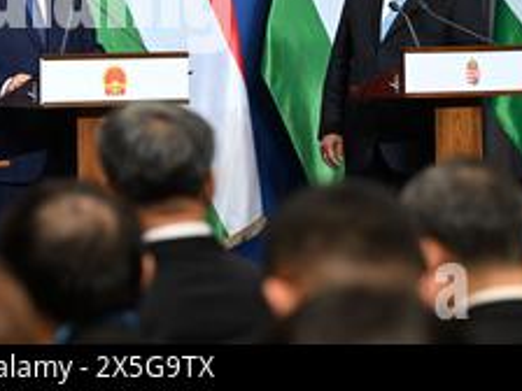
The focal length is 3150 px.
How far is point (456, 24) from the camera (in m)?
11.28
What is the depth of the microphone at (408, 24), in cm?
1150.8
